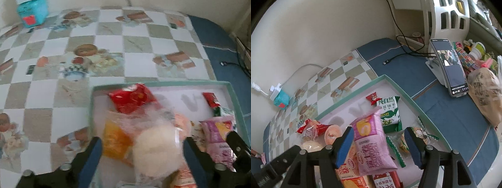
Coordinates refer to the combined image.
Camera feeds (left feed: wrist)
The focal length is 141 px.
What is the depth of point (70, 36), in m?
0.287
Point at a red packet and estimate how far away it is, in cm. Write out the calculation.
Position in the image: (132, 98)
Endpoints: (114, 105), (148, 89)
Span in pixels = sqrt((148 - 114)^2 + (105 - 89)^2) = 38 px
Physical span ≈ 5.2 cm
Depth = focal length * physical span / span in pixels = 141 * 5.2 / 38 = 19.3 cm
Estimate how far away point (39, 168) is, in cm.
16.8
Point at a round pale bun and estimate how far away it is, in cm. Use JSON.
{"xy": [156, 156], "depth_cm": 13.8}
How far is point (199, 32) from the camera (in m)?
0.383
